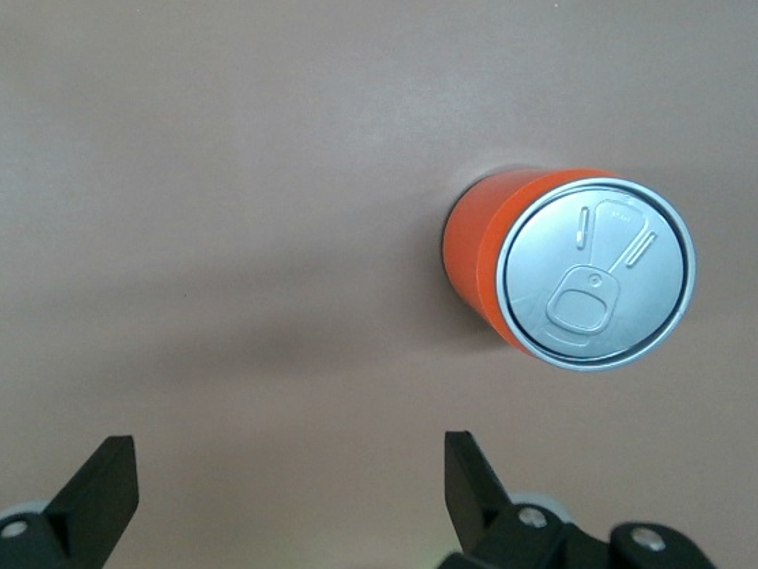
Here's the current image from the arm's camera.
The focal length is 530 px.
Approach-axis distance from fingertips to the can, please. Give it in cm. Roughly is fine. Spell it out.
twenty-eight centimetres

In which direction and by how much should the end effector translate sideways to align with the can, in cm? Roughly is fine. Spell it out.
twenty-two centimetres right

